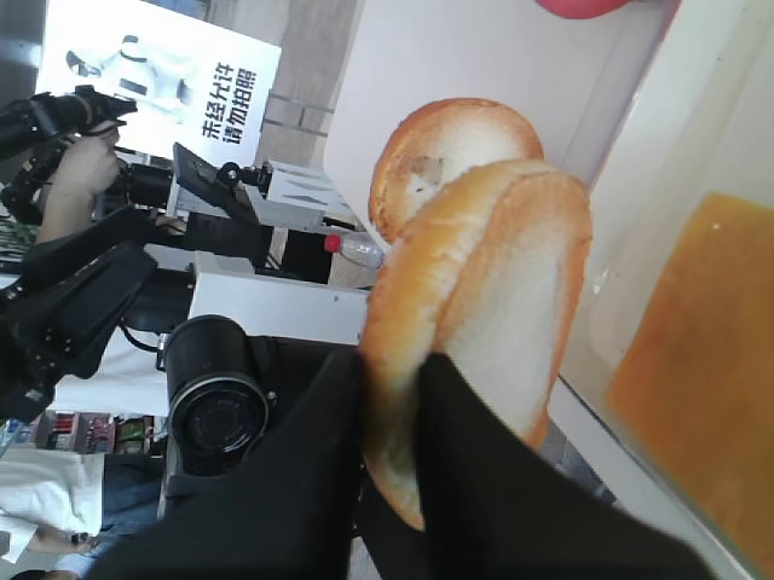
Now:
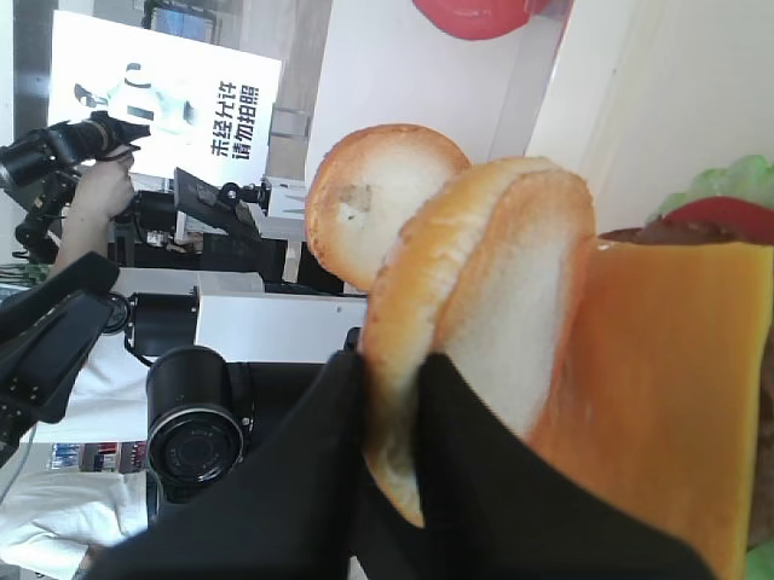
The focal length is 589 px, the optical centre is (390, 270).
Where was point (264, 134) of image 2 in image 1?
[257, 120]
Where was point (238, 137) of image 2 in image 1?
[231, 120]
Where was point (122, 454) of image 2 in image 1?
[78, 435]
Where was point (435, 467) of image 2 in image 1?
on the gripper
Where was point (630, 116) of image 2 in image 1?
[733, 107]
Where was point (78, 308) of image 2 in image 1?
[121, 261]
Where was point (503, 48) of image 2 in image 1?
[582, 35]
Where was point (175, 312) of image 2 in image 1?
[169, 287]
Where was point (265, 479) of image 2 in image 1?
on the gripper
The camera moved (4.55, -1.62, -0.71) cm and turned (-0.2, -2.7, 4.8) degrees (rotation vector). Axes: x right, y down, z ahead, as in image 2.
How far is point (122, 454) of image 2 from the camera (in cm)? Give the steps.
Match in image 1: (78, 435)
Lens distortion: small
With the camera's turn undone = (78, 435) rotated by (0.2, 2.7, -4.8) degrees = (127, 453)
Shift in x = 127 - 122 = 5 px, too small to triangulate
Estimated depth ≈ 469.3 cm
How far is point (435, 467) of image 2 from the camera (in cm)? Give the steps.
Match in image 1: it moves with the camera, so can't triangulate
Estimated depth ≈ 9.3 cm
